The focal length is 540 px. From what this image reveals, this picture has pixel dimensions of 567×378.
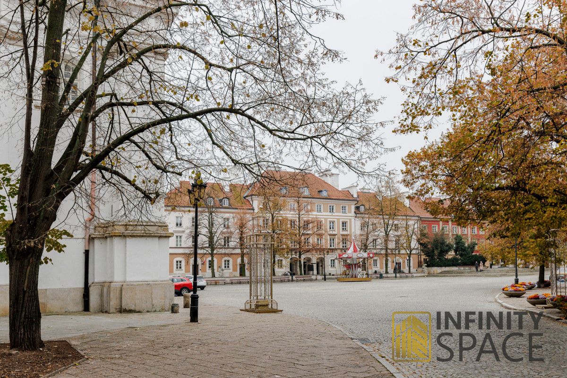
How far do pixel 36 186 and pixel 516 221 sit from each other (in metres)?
13.5

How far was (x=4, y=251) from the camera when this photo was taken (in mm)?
11469

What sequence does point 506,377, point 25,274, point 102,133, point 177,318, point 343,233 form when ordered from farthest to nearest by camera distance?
1. point 343,233
2. point 177,318
3. point 102,133
4. point 25,274
5. point 506,377

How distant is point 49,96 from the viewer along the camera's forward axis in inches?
389

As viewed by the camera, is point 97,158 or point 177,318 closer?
point 97,158

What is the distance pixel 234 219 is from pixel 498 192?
5087 centimetres

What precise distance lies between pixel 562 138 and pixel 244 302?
669 inches

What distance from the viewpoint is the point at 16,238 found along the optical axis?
9.54 m

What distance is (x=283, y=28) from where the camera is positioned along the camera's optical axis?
31.7ft

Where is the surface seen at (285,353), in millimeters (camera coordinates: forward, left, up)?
(9594, -30, -2937)

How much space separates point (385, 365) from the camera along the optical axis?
844 cm

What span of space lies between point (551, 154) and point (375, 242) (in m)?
61.3

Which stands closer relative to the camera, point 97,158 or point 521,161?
point 97,158

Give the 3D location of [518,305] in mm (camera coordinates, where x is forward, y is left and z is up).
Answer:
(20500, -8972, -4454)

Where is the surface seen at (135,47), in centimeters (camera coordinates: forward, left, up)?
(958, 264, 253)

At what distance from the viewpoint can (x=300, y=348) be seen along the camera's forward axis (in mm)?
10094

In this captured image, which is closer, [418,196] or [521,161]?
[521,161]

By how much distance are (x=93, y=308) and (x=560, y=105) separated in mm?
15157

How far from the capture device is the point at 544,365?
8516 mm

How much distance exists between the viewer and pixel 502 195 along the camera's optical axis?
16.5m

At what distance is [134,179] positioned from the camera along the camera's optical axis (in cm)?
1019

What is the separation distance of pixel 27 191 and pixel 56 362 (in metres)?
3.09

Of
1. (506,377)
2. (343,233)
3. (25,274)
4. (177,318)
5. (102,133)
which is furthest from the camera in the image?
(343,233)
